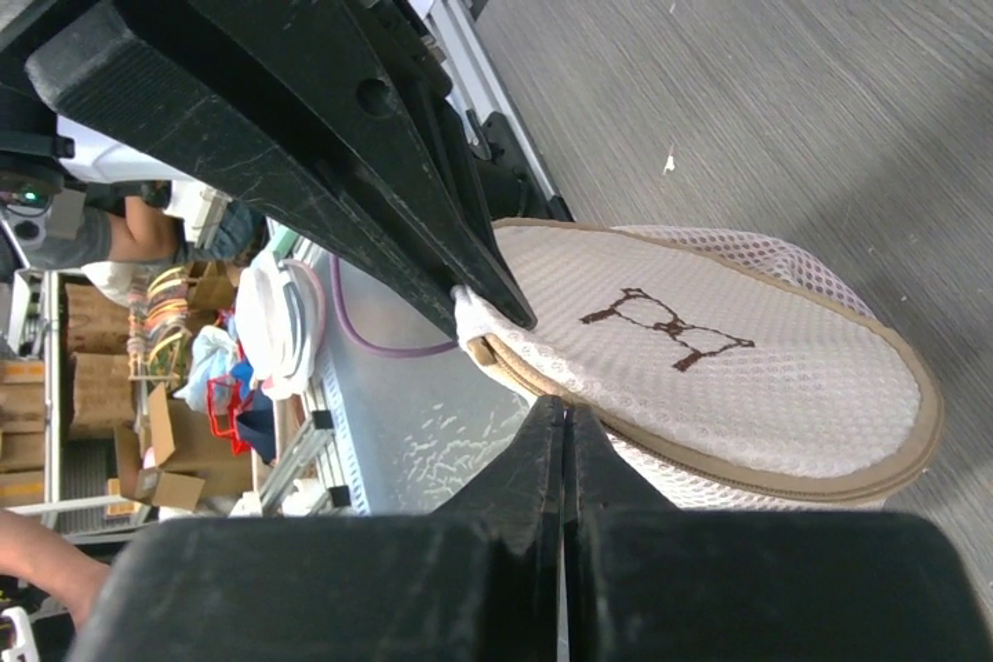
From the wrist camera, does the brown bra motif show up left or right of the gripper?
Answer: right
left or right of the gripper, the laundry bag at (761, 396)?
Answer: right
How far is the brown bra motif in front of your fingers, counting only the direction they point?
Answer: ~2.0 inches
